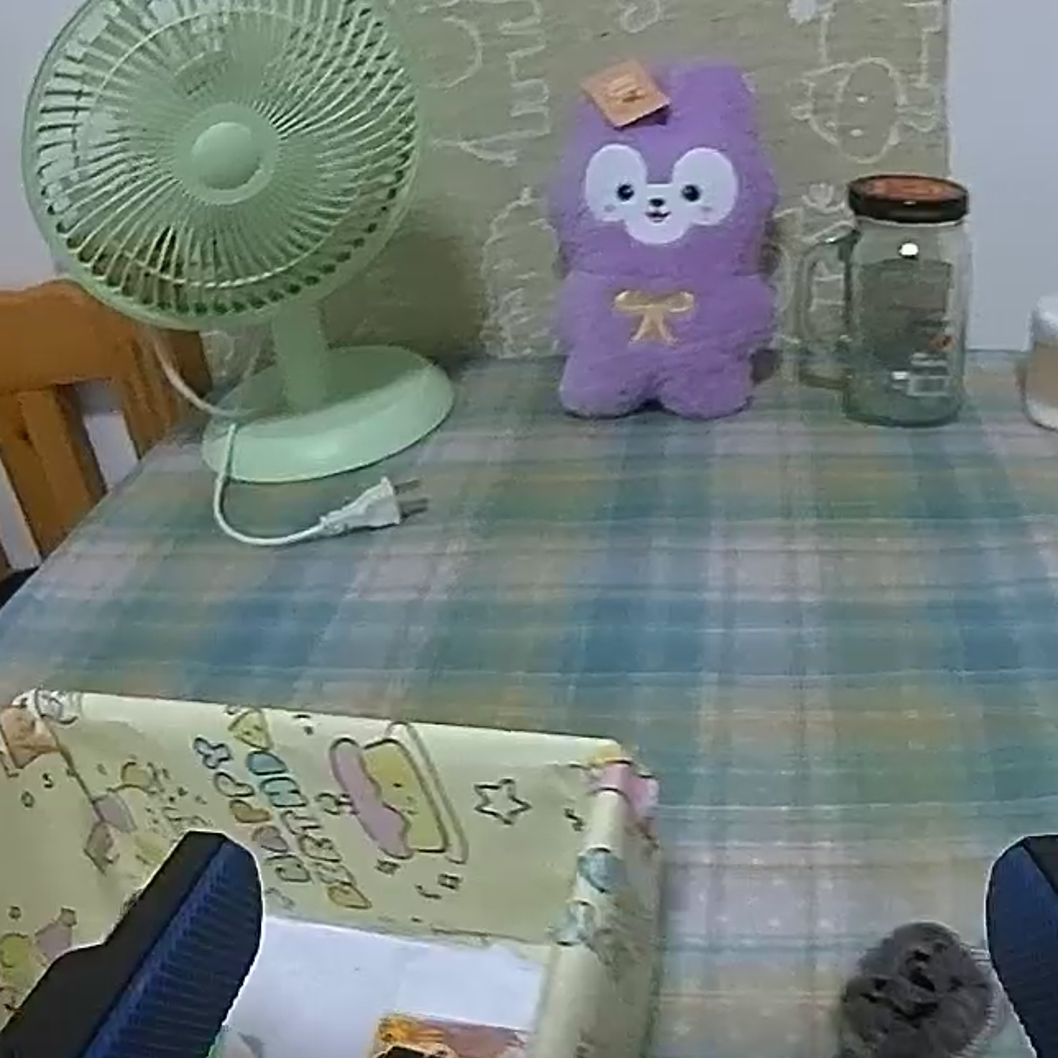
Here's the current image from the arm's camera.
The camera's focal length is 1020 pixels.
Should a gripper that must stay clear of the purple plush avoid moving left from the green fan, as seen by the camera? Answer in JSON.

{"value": "no"}

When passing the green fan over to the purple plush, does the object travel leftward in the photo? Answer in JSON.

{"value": "no"}

